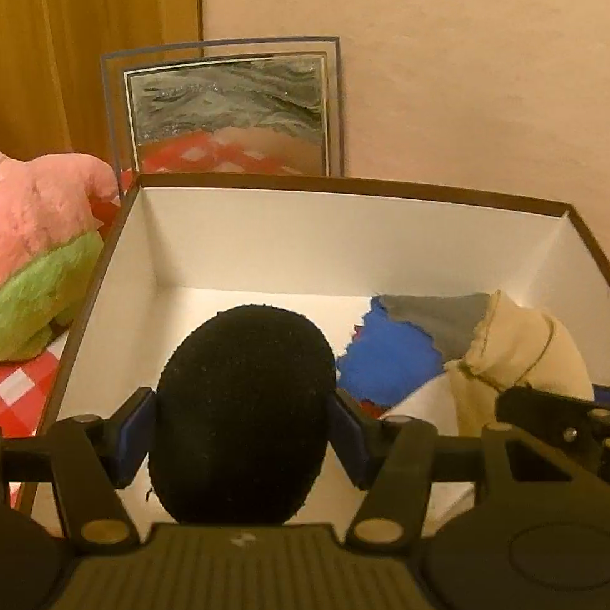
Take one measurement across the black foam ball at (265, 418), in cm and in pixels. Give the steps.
Physical size ≈ 4.9 cm
Edge pixels: (157, 407), (326, 425)
Size in pixels = √((326 - 157)² + (425 - 407)²) = 170 px
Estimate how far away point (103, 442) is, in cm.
9.9
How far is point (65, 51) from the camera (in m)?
0.395
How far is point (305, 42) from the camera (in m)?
0.389
